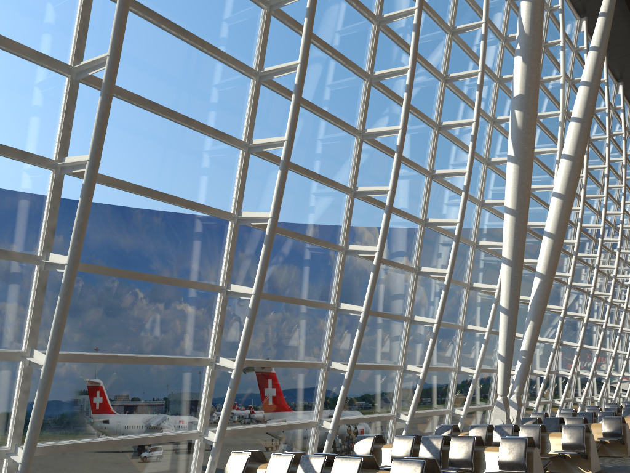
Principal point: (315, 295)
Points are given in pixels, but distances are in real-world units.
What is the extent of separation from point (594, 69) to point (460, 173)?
6.53m

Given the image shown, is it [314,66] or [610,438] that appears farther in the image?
[610,438]

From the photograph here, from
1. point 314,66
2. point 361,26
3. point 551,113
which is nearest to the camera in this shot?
point 314,66

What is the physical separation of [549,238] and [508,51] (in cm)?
533

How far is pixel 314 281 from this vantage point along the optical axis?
32.4ft

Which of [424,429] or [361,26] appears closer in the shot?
[361,26]

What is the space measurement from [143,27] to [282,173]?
2.55 m

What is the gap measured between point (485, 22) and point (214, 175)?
306 inches

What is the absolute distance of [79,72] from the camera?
626 cm

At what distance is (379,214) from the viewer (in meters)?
11.2

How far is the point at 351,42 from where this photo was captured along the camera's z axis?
395 inches

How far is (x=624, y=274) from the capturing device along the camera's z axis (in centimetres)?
2701

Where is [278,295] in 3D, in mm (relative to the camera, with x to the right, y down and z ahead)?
(-617, 8, 9143)

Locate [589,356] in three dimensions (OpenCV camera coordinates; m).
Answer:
(12.00, 2.66, 23.76)

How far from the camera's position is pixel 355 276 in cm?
1078

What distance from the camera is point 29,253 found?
6.21 meters

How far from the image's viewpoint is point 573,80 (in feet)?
60.8

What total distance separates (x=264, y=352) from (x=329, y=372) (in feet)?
5.97

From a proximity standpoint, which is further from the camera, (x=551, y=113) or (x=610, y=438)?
(x=551, y=113)

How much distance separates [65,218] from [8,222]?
2.06 ft

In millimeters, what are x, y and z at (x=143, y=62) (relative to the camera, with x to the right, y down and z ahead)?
(-2227, -3013, 7024)

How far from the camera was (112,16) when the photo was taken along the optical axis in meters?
6.67

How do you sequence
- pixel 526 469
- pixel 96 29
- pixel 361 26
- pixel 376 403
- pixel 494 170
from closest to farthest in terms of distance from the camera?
pixel 96 29 → pixel 526 469 → pixel 361 26 → pixel 376 403 → pixel 494 170
